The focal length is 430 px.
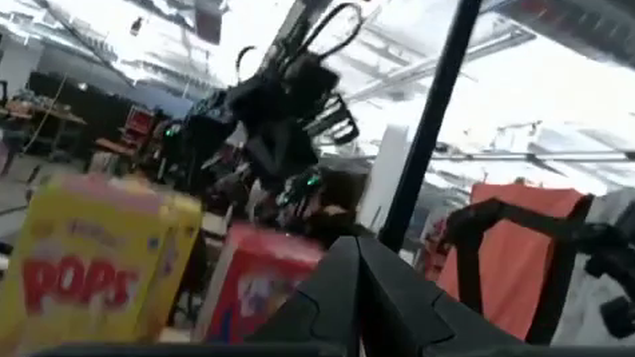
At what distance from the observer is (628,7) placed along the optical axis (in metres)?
2.72

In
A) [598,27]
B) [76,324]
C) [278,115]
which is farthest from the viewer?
[598,27]

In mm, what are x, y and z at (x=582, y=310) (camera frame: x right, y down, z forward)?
(1331, 666, 2139)

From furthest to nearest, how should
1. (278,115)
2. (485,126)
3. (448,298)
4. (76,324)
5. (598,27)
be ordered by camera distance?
1. (485,126)
2. (598,27)
3. (278,115)
4. (76,324)
5. (448,298)

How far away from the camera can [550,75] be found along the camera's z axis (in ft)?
12.23

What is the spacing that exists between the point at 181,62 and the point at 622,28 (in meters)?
4.27

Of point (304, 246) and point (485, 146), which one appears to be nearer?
point (304, 246)

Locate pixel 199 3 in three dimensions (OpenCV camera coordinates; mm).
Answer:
(-1248, -1858, 4607)

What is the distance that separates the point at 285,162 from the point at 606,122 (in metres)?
4.47

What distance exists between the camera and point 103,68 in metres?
5.08

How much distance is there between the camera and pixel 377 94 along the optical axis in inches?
187.34

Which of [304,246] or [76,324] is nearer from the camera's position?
[76,324]

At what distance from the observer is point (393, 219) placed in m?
0.81

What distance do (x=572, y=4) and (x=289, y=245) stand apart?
320.6cm

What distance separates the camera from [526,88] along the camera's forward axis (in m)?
3.99

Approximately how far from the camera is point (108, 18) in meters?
4.92

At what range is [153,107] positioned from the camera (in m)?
5.19

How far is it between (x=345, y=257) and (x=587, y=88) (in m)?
4.35

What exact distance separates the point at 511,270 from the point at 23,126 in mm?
5441

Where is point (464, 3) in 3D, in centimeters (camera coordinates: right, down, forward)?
(27.5, -32.7, 80.5)

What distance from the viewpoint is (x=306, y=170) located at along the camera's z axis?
484mm

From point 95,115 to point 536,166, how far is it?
5.11m

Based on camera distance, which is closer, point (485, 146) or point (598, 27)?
point (598, 27)
